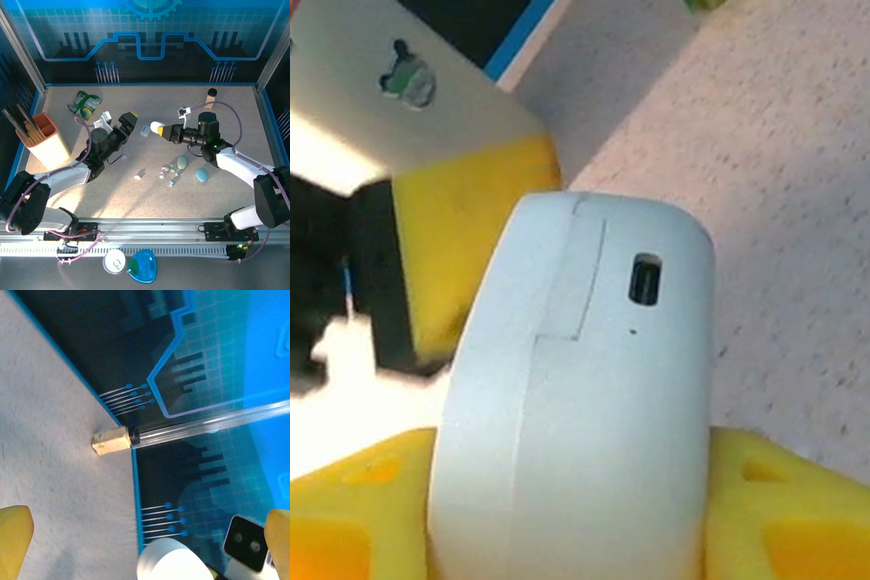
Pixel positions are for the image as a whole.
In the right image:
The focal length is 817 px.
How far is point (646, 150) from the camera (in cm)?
48.9
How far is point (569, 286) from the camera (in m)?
0.085
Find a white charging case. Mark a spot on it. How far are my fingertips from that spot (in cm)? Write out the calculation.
Where the fingertips would meet: pixel (573, 478), depth ≈ 9.3 cm
White charging case: pixel (569, 439), depth ≈ 7.3 cm
Ahead = object depth - fingertip depth = 7.3 - 9.3 = -2.0 cm
Right of the fingertips ≈ -0.1 cm
Down from the fingertips ≈ -1.1 cm
Straight-line distance = √(ahead² + right² + down²) = √((-2.0)² + (-0.1)² + (-1.1)²) = 2.3 cm
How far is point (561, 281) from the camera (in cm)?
8.5
